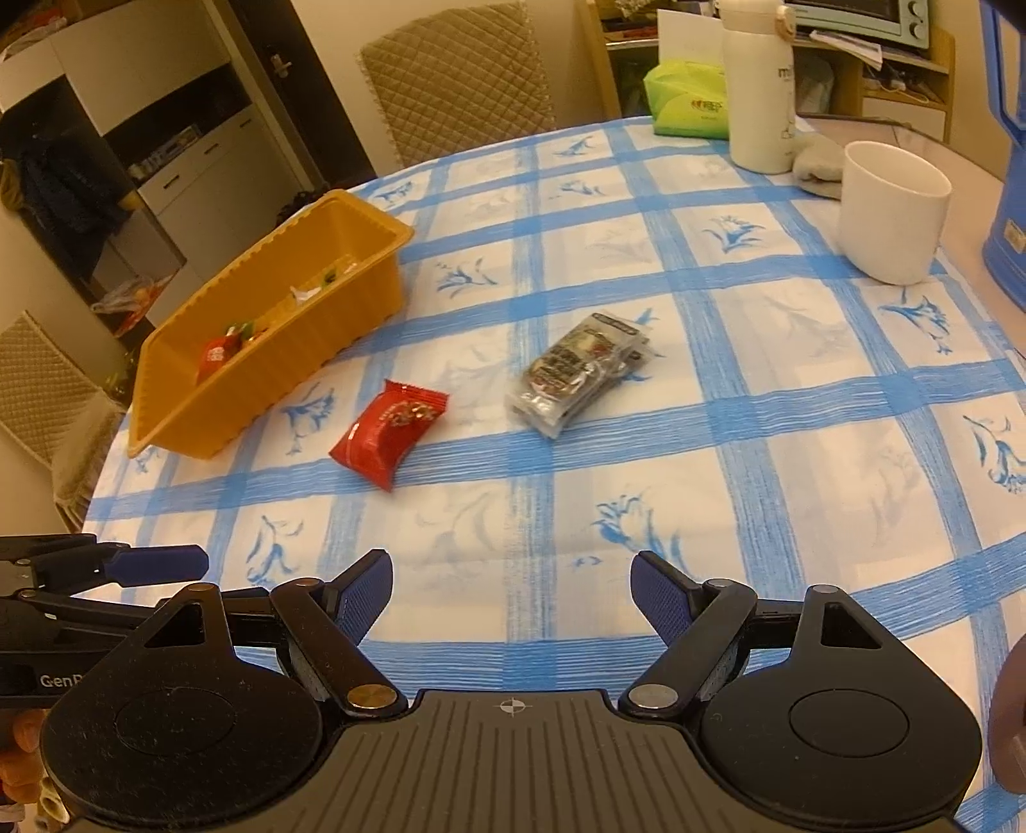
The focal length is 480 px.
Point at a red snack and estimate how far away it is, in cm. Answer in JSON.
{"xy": [390, 426], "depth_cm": 26.1}
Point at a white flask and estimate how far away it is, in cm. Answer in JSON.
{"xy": [749, 102], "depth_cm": 31.4}
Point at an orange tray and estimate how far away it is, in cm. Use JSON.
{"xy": [340, 235], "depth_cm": 44.3}
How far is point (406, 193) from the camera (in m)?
0.52
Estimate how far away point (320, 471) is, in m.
0.29
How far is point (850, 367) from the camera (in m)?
0.23
